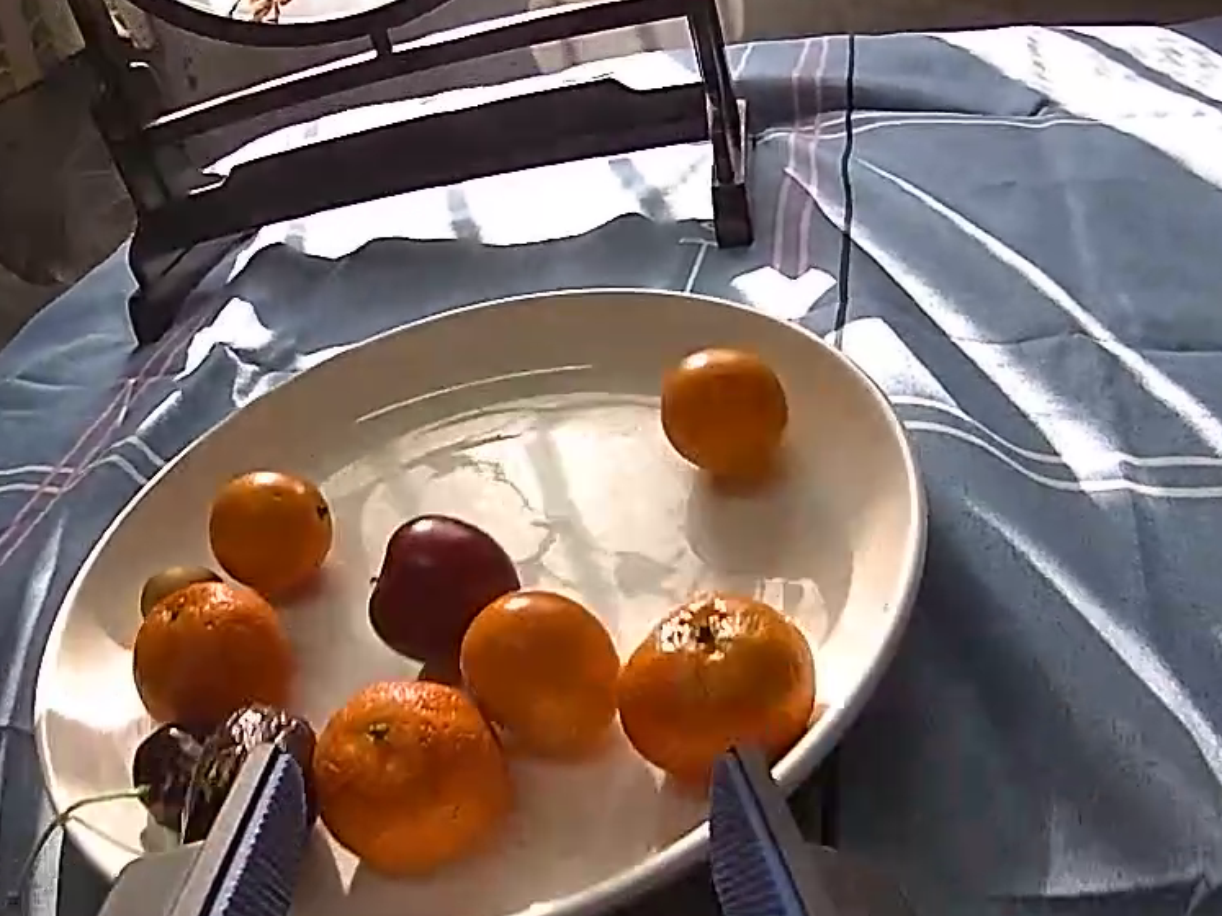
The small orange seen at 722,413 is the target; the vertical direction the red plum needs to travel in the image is up.
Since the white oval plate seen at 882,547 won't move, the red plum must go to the right in the image to meet it.
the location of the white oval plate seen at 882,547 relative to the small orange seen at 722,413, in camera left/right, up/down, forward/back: 2.9 centimeters to the right, 3.8 centimeters down and 5.5 centimeters back
